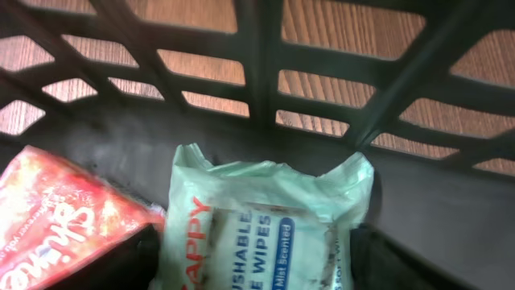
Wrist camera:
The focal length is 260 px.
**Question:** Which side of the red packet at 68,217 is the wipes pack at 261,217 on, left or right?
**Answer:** right

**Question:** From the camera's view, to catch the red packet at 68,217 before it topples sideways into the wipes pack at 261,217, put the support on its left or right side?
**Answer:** right

